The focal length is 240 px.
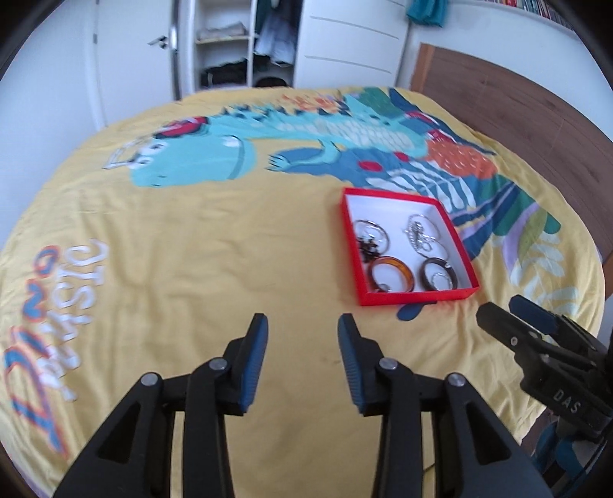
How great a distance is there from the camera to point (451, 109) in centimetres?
89.7

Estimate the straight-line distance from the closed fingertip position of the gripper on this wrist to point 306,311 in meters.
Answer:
0.159

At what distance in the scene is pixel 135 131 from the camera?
63.3 centimetres

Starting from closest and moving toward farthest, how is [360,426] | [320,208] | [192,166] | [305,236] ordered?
[360,426], [305,236], [320,208], [192,166]

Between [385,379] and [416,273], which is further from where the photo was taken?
[416,273]

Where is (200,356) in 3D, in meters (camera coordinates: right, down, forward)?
(-0.117, 0.112, 0.234)

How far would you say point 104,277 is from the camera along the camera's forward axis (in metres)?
0.270

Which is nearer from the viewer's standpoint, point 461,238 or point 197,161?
point 461,238

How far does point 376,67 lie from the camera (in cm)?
116.4

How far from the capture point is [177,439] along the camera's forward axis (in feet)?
0.536

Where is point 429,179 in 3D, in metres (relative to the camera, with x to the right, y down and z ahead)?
(0.324, -0.202, 0.518)

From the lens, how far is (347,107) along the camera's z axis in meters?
0.832

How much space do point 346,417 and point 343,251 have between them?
0.228 metres

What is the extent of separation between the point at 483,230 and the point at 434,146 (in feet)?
1.272

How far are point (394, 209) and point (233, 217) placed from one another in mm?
293

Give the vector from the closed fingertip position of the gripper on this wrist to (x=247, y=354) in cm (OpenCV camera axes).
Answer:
(-2.1, 0.2, -4.7)

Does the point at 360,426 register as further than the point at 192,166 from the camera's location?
No

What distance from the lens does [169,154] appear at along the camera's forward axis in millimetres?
494

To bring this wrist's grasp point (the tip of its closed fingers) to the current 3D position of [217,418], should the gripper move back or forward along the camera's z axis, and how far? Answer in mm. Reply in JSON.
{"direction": "back", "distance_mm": 78}

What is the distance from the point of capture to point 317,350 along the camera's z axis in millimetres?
254

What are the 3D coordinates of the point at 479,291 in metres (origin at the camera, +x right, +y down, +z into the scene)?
(0.298, 0.056, 0.314)

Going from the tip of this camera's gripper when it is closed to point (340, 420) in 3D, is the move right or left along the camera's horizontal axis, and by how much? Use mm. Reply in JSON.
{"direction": "right", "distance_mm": 39}

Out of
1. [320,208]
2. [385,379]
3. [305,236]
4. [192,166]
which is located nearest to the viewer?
[385,379]

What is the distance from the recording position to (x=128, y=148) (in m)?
0.532

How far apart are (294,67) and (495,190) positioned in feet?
4.486

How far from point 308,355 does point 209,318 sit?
12.7 cm

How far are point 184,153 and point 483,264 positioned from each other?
70.5 centimetres
